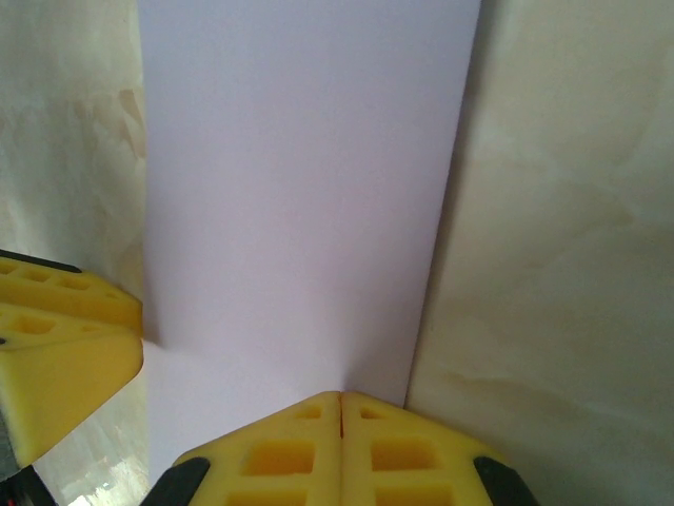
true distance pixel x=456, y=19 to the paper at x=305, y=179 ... 4 centimetres
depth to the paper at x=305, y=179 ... 9 centimetres
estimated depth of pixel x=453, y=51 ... 6 centimetres
